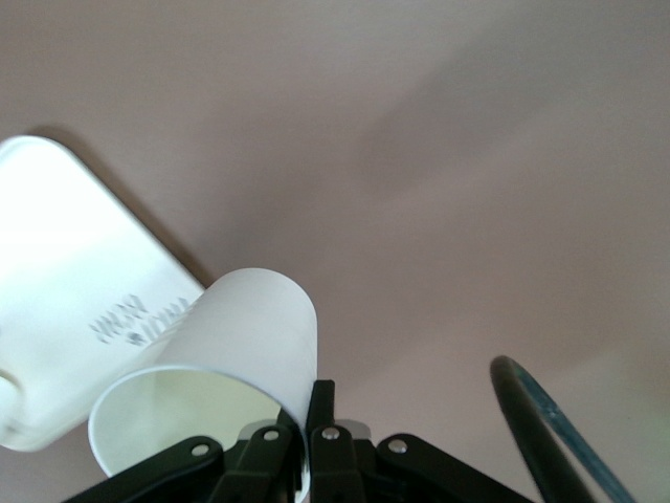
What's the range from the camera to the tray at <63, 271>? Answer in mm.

356 millimetres.

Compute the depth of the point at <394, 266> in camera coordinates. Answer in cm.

36.2 centimetres.

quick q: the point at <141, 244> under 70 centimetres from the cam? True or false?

True.

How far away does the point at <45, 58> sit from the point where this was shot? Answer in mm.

288 millimetres.

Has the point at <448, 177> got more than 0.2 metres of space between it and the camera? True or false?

True.

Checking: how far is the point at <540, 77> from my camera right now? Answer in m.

0.297 metres.

